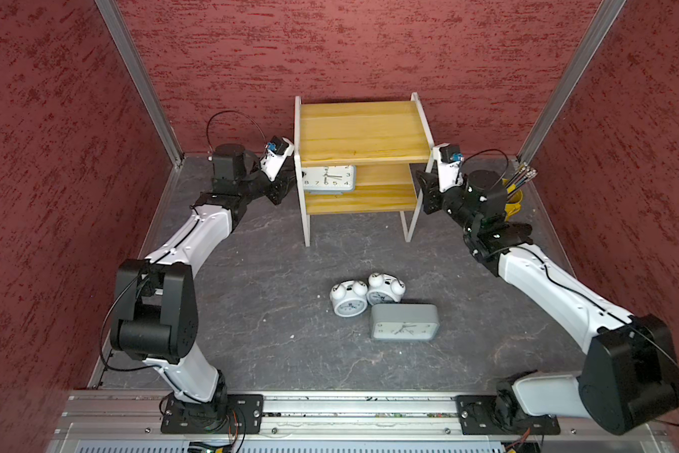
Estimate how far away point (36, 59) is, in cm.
68.1
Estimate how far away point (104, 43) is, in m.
0.89
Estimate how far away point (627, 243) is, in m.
0.83
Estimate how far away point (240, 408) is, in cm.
75.8
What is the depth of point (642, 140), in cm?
80.2
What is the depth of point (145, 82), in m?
1.02
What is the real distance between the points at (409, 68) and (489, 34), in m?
0.21
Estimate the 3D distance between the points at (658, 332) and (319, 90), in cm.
89.8
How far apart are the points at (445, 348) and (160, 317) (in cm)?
64.7
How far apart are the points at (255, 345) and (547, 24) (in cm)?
106.6
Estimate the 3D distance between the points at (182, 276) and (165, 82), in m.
0.78
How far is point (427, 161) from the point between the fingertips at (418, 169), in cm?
5.3
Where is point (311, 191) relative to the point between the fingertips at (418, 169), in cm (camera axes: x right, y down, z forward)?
-24.9, 5.0, 10.1
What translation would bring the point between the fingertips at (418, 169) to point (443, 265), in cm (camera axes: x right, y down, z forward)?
10.3, 24.8, 16.0
